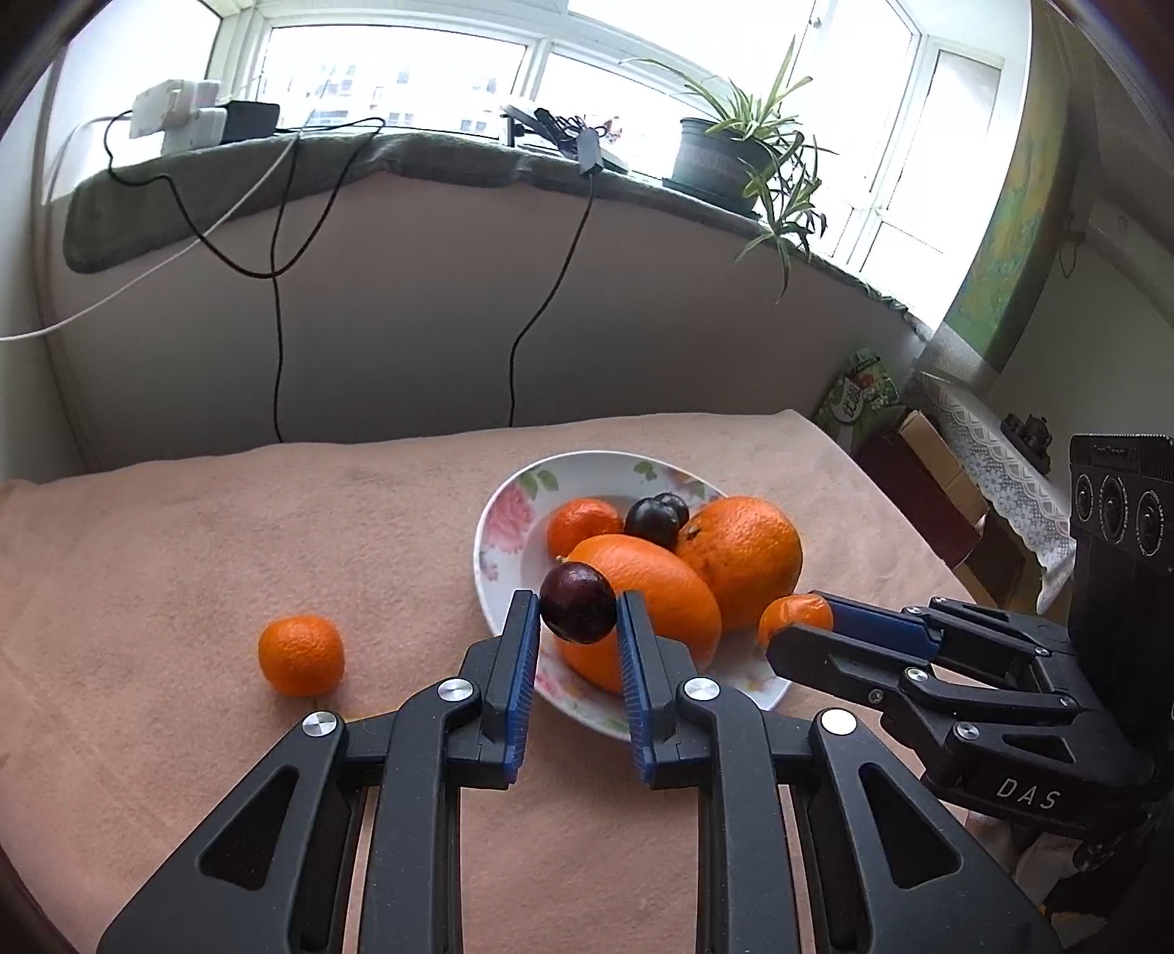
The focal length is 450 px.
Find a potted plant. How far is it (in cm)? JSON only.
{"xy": [723, 158], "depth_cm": 43.8}
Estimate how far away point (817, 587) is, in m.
0.285
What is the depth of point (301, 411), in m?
0.366
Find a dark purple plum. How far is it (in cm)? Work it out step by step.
Location: (577, 603)
Endpoints: (577, 562), (577, 643)
Size in pixels = 643 - 562 = 81 px
Physical size ~ 2.2 cm
Distance from the camera = focal length * physical size / size in pixels = 450 * 2.2 / 81 = 12.2 cm
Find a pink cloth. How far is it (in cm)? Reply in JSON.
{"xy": [220, 550], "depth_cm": 18.1}
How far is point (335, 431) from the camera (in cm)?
39.9
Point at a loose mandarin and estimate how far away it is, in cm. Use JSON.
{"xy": [300, 656], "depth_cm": 13.9}
